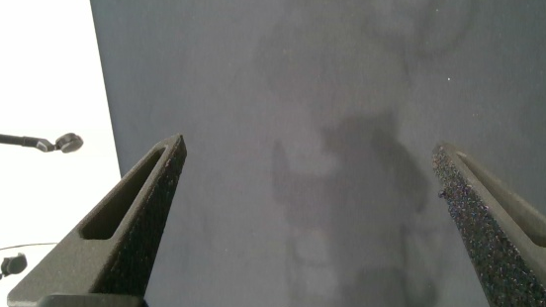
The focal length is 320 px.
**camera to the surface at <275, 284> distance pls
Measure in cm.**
31.1 centimeters

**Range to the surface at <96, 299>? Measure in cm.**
6.2 centimeters

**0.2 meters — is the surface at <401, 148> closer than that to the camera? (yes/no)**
no

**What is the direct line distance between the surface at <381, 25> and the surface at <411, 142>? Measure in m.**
0.099 meters

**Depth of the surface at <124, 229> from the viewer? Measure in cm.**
7.9 centimeters

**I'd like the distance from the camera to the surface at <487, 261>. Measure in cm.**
8.8 centimeters

